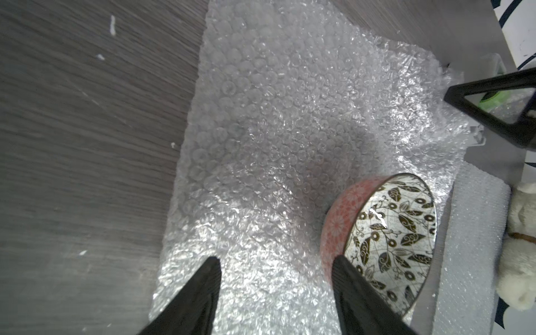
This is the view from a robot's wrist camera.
Query: If I push the bowl located at (380, 222) from its right side, will it move away from the centre or toward the centre of the photo?
Result: toward the centre
Query: For a narrow frame that holds only half the photo, left or right, which half should go in so the part of the bowl located at (380, 222) is excluded?
Result: left
